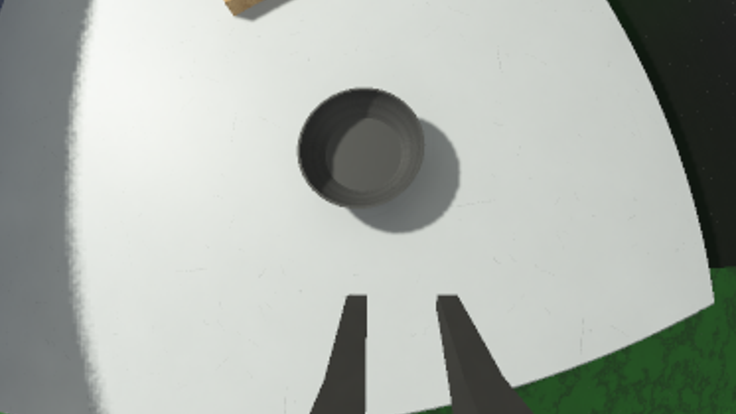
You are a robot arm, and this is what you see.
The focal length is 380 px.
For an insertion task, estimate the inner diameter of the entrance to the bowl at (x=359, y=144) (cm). 9.4
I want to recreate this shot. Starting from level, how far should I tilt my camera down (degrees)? 78
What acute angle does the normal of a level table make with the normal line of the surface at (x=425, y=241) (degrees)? 0
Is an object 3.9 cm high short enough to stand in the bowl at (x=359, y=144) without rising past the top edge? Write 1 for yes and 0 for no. 0
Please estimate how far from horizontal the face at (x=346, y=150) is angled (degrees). 0
